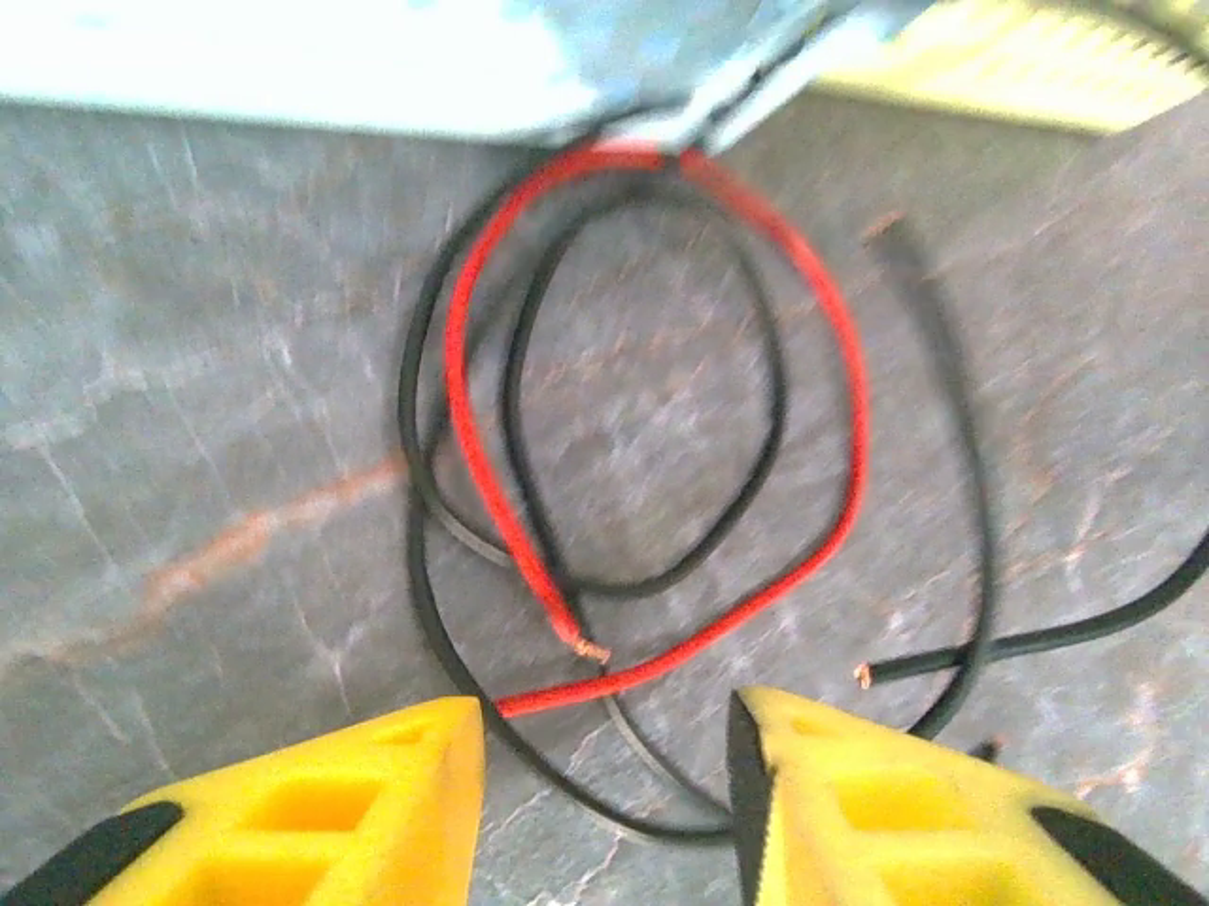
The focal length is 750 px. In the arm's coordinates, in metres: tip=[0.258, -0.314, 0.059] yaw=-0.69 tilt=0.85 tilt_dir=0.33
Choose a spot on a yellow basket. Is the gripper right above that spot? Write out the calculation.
Yellow basket: at (1068, 65)
Going straight down, the gripper lands at: (471, 703)
Error right in the picture ≈ 0.168 m
Error up in the picture ≈ 0.179 m
Picture right, in the arm's axes = (cos(yaw), sin(yaw)) = (cos(-0.69), sin(-0.69)) = (0.771, -0.637)
Picture up, in the arm's axes = (-sin(yaw), cos(yaw)) = (0.637, 0.771)
Move = error right × picture right + error up × picture up = 0.168 × (0.771, -0.637) + 0.179 × (0.637, 0.771) = (0.244, 0.031) m
New position = tip + move = (0.258, -0.314) + (0.244, 0.031) = (0.502, -0.283) m
Length of the move = √(0.244² + 0.031²) = 0.246 m
Lined up (within 0.02 m)? 0.246 ≥ 0.02, so no
